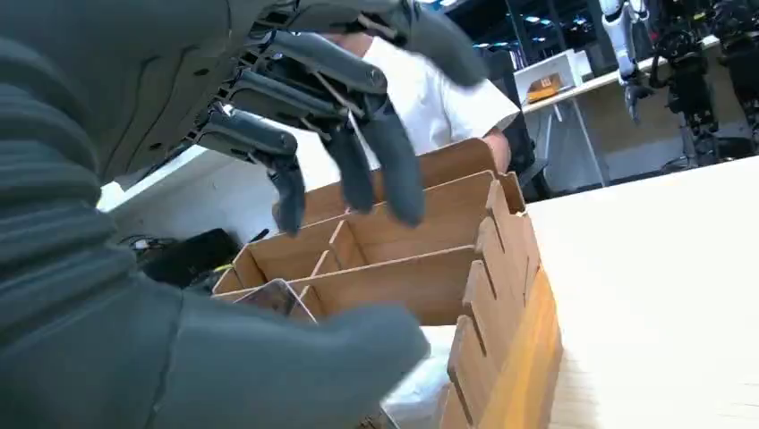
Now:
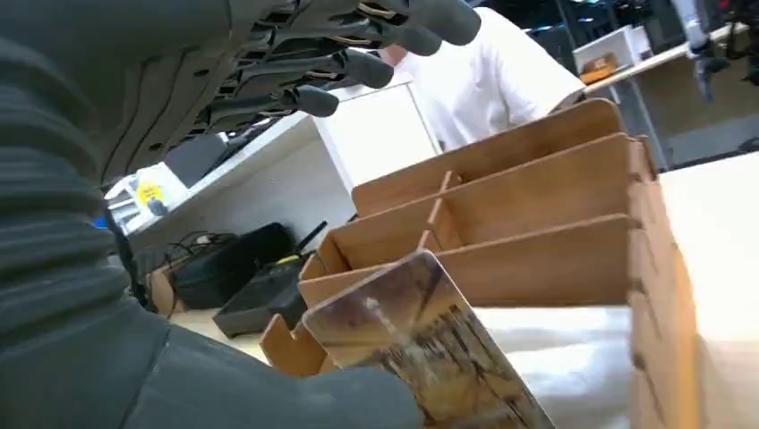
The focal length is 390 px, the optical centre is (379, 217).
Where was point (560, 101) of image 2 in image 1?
[497, 122]
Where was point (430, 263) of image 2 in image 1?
[283, 289]
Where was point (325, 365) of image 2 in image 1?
hidden
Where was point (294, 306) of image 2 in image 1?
hidden
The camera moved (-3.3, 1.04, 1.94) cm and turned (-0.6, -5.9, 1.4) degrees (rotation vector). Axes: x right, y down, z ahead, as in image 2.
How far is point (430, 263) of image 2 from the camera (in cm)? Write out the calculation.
Same point in image 1: (283, 289)
Lens distortion: small
With the camera's turn undone = (283, 289) rotated by (0.6, 5.9, -1.4) degrees = (327, 285)
Parallax in x = 327 - 430 = -103 px
Pixels from centre = 327 - 379 = -52 px
Depth = (focal length * move right - pixels from centre * move ahead) / parallax = (390 * (-3.3) - (-52) * 1.94) / (-103) = (-1287 - (-100.88)) / (-103) = -1186.12 / (-103) = 11.5 cm
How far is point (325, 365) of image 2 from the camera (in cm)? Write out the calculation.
Same point in image 1: hidden, so can't triangulate
Depth by eye: about 25.0 cm
